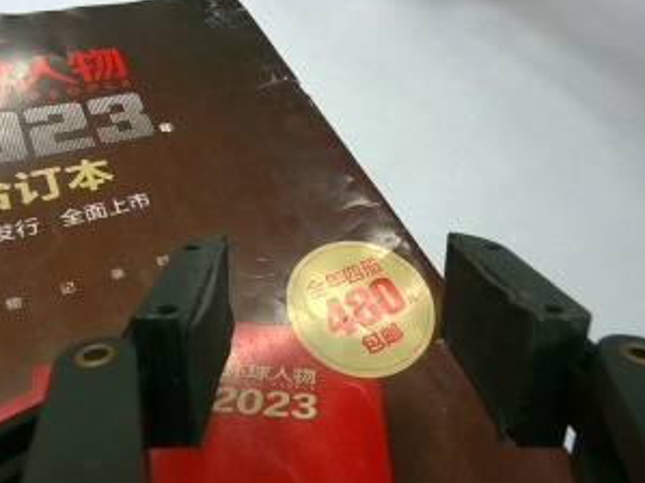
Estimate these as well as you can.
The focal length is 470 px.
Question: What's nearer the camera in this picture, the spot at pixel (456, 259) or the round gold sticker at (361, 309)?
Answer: spot at pixel (456, 259)

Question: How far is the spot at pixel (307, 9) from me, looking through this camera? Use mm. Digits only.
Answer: 234

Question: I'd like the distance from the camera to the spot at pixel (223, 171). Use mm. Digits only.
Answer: 155

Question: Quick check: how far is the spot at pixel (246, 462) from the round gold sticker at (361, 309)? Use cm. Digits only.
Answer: 5.1

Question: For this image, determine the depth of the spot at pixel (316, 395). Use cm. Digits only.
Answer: 12.1

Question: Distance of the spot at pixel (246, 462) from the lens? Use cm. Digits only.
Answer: 10.9

